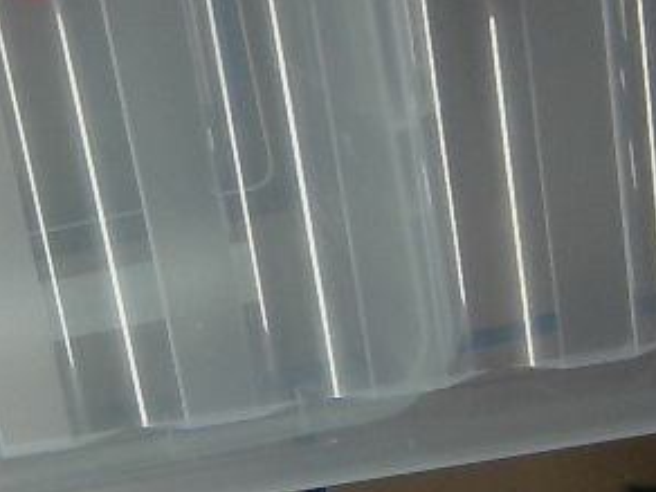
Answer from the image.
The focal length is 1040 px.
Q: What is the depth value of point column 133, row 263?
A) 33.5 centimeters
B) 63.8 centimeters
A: A
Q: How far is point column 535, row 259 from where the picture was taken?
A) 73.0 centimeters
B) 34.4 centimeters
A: B
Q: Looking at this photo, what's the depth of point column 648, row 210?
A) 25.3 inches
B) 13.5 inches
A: B
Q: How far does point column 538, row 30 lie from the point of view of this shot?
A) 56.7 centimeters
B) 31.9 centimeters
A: B
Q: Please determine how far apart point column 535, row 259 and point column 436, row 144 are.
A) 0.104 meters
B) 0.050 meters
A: B
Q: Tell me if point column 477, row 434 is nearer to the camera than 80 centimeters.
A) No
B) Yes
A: B
